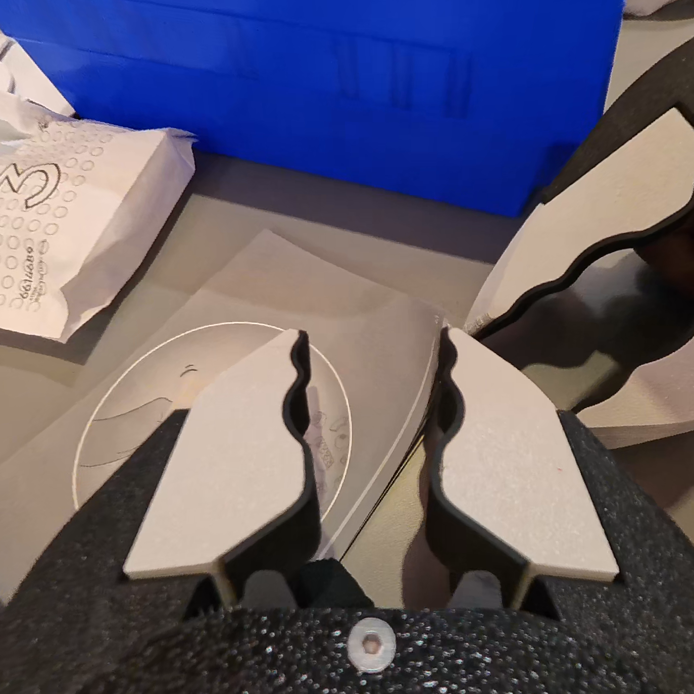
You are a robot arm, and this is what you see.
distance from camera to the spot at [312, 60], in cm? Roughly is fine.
17 cm
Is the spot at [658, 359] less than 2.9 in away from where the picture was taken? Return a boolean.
false
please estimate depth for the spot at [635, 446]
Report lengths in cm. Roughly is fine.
15 cm
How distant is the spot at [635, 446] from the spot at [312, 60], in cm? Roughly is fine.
20 cm
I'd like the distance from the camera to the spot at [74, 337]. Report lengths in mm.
199 mm
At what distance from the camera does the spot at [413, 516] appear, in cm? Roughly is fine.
15 cm
